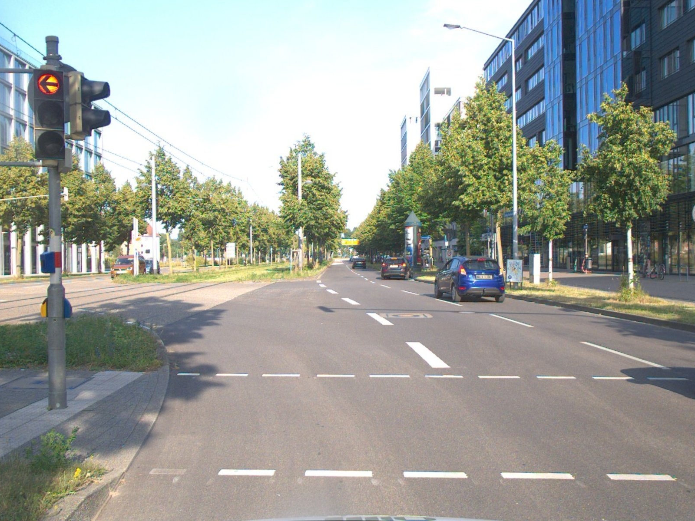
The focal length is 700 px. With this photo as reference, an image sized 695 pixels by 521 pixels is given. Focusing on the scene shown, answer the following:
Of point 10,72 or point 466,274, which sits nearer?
point 10,72

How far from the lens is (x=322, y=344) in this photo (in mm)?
11797

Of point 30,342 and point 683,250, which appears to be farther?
point 683,250

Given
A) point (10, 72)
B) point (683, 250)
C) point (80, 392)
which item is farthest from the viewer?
point (683, 250)

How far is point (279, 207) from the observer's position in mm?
49378

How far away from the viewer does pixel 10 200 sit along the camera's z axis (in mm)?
48394

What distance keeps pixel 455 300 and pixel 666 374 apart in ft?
45.5

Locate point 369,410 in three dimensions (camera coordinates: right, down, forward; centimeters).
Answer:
(22, 142, 700)

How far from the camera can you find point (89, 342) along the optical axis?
10.00 meters

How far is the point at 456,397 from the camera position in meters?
7.59

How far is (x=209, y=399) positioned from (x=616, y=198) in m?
17.1

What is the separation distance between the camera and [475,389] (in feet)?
26.5

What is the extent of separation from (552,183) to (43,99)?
2625 cm

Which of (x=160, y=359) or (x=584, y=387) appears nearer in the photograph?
(x=584, y=387)

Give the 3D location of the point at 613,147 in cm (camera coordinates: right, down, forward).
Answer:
(759, -307, 2004)

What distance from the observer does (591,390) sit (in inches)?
317

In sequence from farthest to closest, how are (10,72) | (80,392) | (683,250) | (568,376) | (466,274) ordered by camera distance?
(683,250) → (466,274) → (568,376) → (80,392) → (10,72)

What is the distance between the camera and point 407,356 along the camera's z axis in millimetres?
10679

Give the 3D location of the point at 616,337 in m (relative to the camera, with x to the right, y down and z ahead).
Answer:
(5.06, 1.39, 13.23)

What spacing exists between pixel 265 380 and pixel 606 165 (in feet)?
51.8

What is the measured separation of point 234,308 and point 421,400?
12.5m

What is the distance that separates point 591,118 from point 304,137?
1561 inches

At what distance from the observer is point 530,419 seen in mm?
6525
